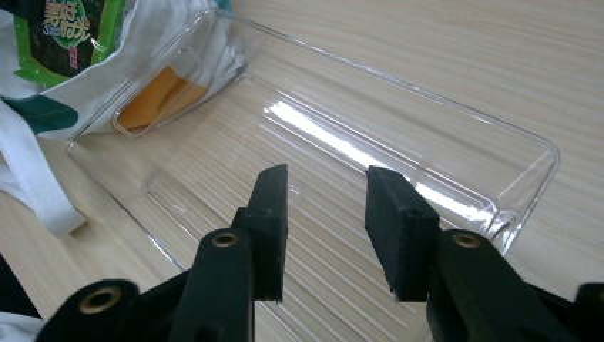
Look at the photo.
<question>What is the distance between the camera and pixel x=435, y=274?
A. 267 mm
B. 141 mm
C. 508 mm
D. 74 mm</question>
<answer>D. 74 mm</answer>
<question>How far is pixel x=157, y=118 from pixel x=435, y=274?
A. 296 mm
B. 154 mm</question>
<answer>A. 296 mm</answer>
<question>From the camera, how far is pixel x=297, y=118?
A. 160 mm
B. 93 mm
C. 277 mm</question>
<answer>C. 277 mm</answer>
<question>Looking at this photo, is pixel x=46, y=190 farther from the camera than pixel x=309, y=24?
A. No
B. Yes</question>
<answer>A. No</answer>
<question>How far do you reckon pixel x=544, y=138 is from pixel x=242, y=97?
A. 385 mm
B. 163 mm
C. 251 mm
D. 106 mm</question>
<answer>C. 251 mm</answer>
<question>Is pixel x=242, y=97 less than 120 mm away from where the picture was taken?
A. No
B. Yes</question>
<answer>A. No</answer>
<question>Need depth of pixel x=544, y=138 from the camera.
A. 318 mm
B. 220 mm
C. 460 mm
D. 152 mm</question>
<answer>B. 220 mm</answer>
